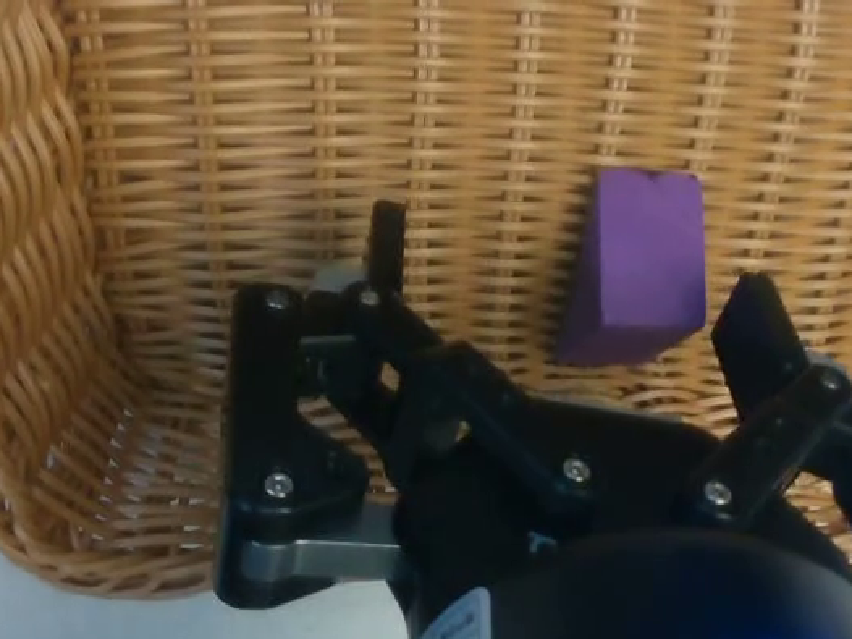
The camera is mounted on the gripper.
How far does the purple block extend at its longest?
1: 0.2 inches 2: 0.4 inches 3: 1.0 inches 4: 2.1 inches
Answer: 4: 2.1 inches
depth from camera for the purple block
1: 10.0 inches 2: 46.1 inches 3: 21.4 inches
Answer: 1: 10.0 inches
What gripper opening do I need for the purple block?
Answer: 1.3 inches.
